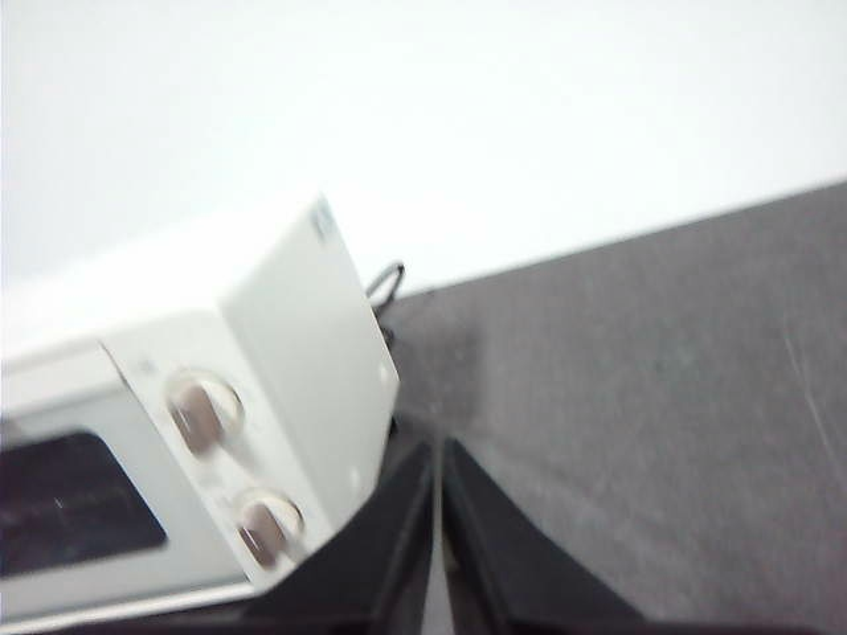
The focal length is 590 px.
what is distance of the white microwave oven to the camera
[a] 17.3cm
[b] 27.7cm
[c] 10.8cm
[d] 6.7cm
[b]
